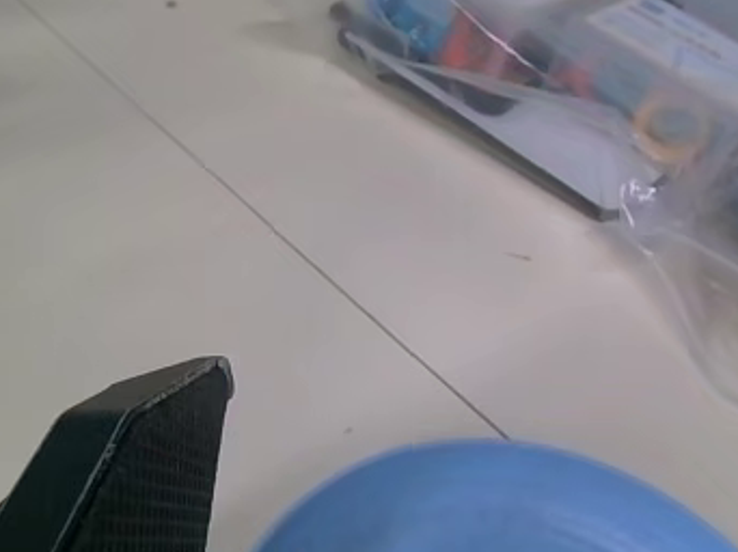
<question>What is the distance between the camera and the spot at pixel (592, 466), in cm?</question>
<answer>Around 29.8 cm.</answer>
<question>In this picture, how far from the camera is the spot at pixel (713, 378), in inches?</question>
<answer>Around 15.5 in.</answer>
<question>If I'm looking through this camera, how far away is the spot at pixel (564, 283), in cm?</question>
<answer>Around 43.2 cm.</answer>
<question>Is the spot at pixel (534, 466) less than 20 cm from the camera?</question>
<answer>Nope.</answer>
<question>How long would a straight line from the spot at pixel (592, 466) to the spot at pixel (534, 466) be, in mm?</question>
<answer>Around 21 mm.</answer>
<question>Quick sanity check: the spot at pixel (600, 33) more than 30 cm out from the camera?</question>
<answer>Yep.</answer>
